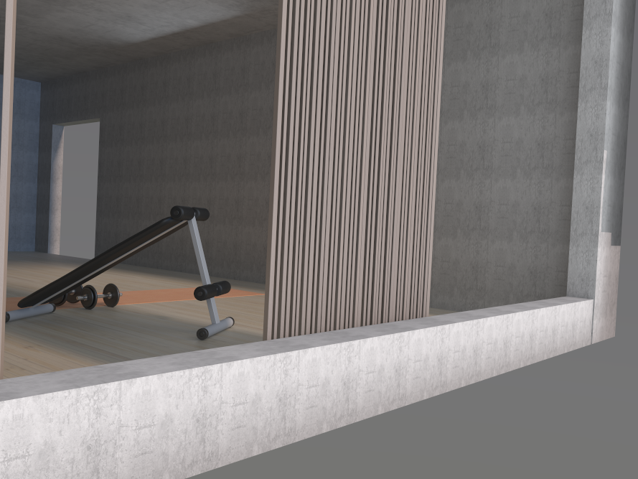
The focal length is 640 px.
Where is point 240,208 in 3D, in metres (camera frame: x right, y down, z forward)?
(-0.89, -0.35, 7.21)

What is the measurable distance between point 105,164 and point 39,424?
26.8 ft

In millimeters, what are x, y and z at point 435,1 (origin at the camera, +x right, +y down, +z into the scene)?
(555, -1127, 3020)

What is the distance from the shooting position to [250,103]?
7132mm

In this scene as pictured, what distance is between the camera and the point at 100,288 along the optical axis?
5.80 metres

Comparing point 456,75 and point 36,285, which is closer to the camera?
point 456,75

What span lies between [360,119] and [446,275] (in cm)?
308

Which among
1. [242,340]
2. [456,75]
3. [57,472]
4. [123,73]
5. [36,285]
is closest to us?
[57,472]

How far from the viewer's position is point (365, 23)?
8.63 feet

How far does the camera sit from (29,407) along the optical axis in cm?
144

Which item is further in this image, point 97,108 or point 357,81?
point 97,108

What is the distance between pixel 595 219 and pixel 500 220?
0.90m

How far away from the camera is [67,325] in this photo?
3826 millimetres

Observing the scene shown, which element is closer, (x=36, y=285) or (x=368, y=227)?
(x=368, y=227)

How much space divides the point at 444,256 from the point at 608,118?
1.74 meters

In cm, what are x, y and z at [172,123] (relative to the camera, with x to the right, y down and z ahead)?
(-185, -147, 807)

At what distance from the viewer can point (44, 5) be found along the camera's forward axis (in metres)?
6.51

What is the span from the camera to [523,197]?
5.02 m

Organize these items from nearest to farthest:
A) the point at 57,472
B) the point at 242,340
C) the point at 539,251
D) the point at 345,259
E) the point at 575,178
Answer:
the point at 57,472 < the point at 345,259 < the point at 242,340 < the point at 575,178 < the point at 539,251

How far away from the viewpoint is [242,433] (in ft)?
6.38

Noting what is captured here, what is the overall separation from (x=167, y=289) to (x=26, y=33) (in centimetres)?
388

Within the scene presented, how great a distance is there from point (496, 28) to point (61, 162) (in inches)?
299

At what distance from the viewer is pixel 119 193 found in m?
8.87
